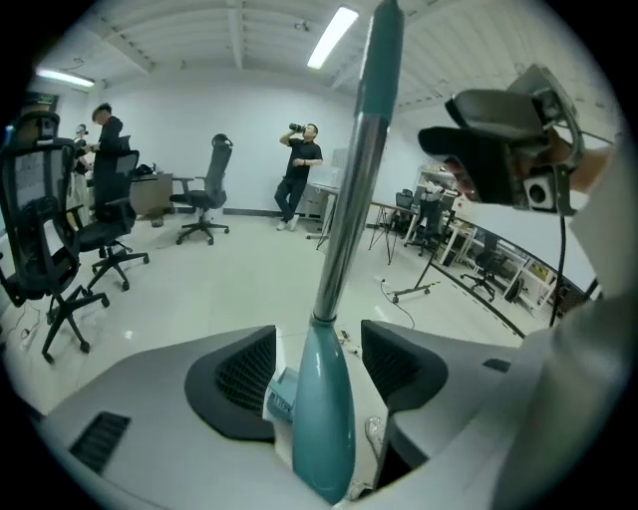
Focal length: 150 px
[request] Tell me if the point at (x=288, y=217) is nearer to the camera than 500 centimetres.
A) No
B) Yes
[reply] B) Yes
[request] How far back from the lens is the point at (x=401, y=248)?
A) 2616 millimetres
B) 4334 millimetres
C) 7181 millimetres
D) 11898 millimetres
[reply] A) 2616 millimetres
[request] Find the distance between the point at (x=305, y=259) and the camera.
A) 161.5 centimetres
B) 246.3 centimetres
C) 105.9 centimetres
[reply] A) 161.5 centimetres
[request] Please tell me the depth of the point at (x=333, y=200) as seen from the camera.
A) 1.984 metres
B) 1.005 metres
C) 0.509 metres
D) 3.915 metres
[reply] A) 1.984 metres
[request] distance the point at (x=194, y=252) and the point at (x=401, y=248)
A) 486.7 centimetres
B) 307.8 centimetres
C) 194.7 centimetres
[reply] B) 307.8 centimetres
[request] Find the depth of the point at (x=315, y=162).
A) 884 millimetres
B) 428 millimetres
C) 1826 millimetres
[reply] C) 1826 millimetres
